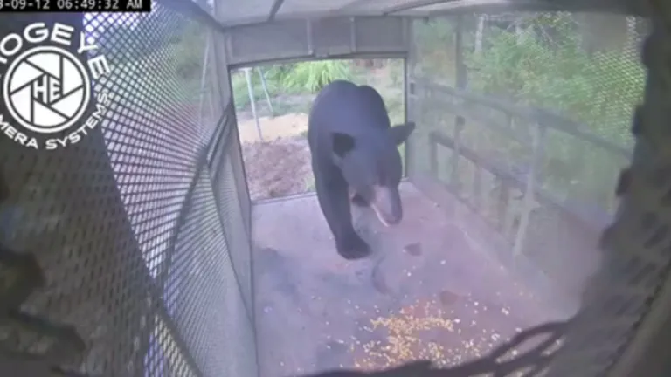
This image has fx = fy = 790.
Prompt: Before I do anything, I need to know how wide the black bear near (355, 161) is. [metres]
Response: 0.425 m

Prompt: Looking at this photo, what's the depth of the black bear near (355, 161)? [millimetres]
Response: 3939 mm

